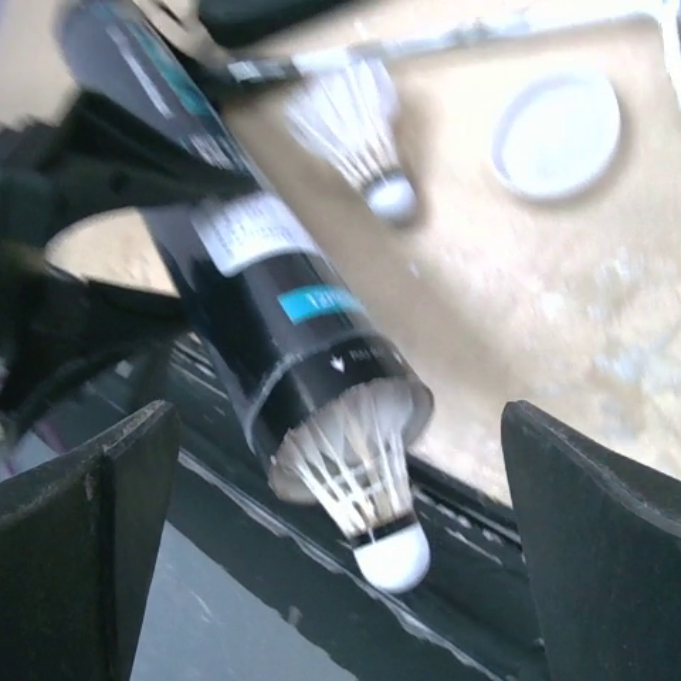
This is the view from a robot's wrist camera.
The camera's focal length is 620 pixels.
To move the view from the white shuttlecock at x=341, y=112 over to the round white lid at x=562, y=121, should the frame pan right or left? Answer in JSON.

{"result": "right"}

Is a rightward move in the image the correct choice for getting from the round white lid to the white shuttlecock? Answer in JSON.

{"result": "no"}

